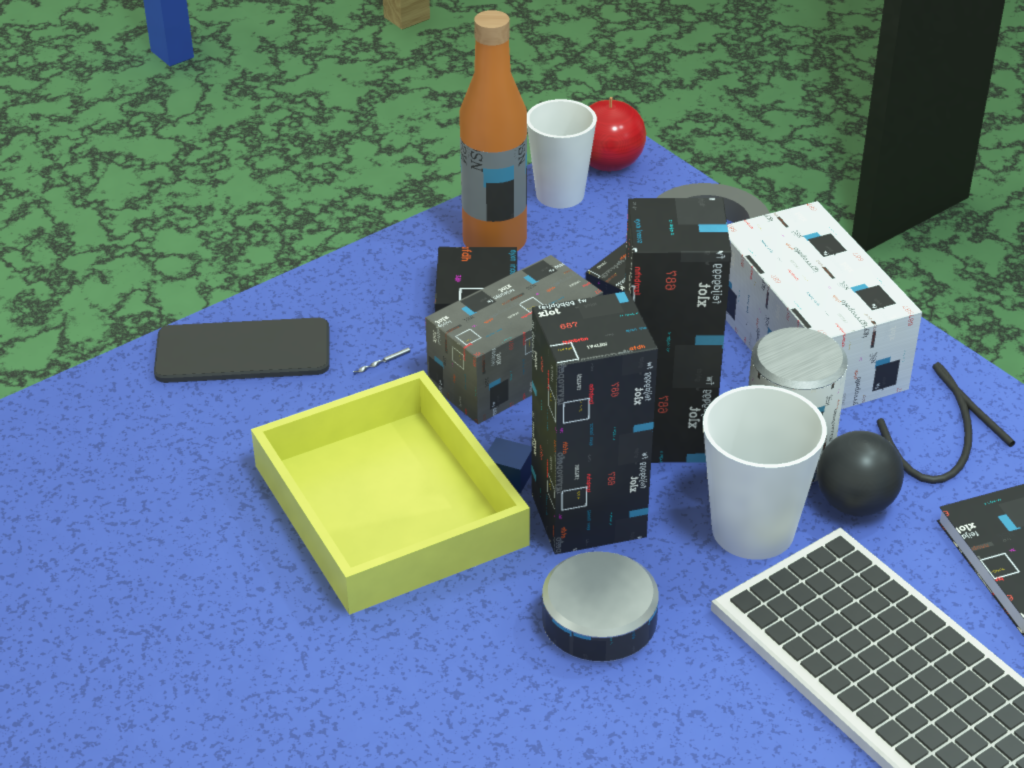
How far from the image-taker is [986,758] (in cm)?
128.1

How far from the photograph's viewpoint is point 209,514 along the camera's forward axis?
148.8 cm

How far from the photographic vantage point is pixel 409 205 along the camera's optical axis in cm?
322.1

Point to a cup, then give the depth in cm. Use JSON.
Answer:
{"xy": [560, 150], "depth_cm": 174.8}

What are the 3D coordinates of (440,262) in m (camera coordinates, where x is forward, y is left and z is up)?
(1.691, 0.064, 0.109)

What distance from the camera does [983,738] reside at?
129.7cm

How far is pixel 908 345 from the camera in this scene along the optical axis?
1.562 metres

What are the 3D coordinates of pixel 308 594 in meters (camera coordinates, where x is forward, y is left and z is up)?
(1.422, 0.153, -0.158)

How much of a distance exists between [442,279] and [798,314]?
32.5 cm

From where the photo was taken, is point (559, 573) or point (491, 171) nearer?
point (559, 573)

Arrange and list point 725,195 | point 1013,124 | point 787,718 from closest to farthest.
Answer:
point 787,718
point 725,195
point 1013,124

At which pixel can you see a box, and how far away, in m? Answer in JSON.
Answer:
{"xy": [592, 420], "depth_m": 1.370}

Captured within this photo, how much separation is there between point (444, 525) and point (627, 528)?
14.3 cm

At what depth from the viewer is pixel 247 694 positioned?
1.348m

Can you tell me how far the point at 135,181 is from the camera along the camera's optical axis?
3279mm

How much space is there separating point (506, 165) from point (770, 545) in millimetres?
448

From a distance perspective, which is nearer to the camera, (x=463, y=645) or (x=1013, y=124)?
(x=463, y=645)

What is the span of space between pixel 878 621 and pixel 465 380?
0.393 meters

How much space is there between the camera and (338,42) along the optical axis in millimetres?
3633
